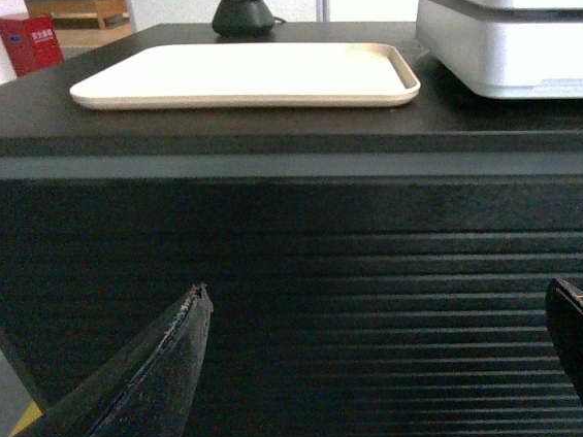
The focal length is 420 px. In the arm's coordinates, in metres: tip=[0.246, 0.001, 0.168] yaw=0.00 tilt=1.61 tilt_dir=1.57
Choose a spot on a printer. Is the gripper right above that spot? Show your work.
Printer: pixel (543, 22)
Going straight down, the gripper lands at: (368, 414)
Offset right in the picture ≈ 0.135 m
Offset up in the picture ≈ 0.240 m
Picture right, in the arm's axes = (cos(yaw), sin(yaw)) = (cos(0.00), sin(0.00)) = (1.000, 0.000)
Picture up, in the arm's axes = (-sin(yaw), cos(yaw)) = (0.000, 1.000)
Move = offset right × picture right + offset up × picture up = 0.135 × (1.000, 0.000) + 0.240 × (0.000, 1.000) = (0.135, 0.240) m
Goal = tip + move = (0.246, 0.001) + (0.135, 0.240) = (0.381, 0.241) m
Distance to move = √(0.135² + 0.240²) = 0.275 m
Lined up (within 0.02 m)? 0.275 ≥ 0.02, so no
